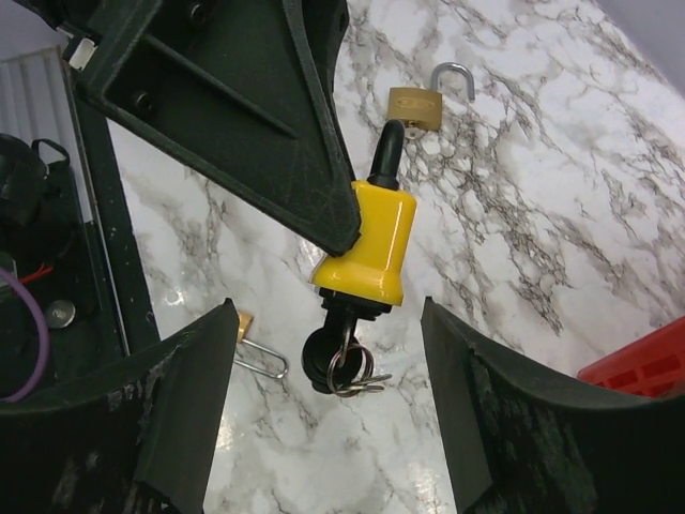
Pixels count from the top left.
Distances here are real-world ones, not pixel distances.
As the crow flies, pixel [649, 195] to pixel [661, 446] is 561 mm.
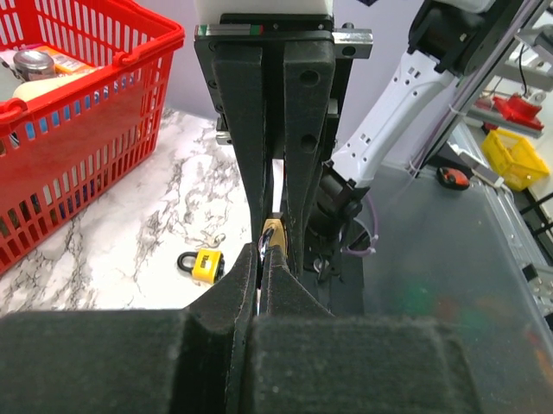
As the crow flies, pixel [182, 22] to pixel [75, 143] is 381 mm.
